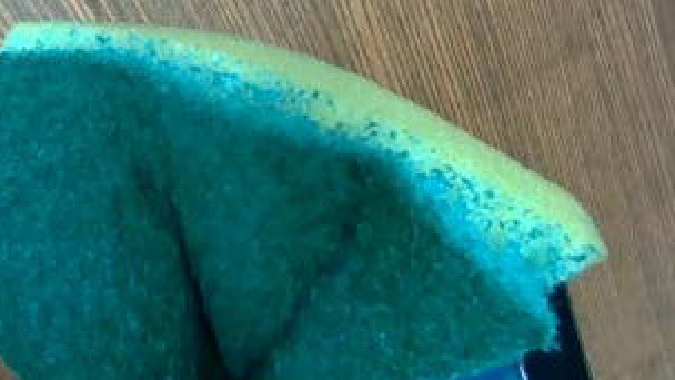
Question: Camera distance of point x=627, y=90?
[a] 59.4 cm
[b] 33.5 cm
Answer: b

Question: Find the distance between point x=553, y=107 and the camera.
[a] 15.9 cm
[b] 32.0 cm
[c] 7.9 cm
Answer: b

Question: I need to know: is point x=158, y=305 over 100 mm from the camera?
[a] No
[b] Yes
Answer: a

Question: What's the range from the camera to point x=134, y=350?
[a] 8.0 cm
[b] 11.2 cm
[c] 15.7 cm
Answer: a

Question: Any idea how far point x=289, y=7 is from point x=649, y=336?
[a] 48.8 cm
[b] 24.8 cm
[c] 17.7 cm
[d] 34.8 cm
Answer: b

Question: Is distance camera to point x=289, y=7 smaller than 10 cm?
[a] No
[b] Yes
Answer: a

